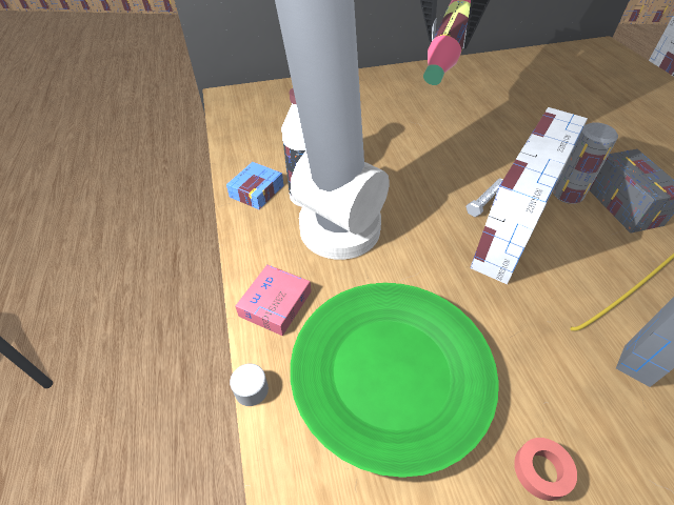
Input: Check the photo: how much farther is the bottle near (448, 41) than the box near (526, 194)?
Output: 14 centimetres.
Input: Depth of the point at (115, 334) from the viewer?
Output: Its depth is about 146 centimetres.
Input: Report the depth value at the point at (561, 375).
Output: I'd say 55 centimetres.
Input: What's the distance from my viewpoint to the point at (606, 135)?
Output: I'd estimate 67 centimetres.
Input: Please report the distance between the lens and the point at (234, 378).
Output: Looks like 52 centimetres.
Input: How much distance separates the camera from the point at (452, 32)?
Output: Maybe 68 centimetres.
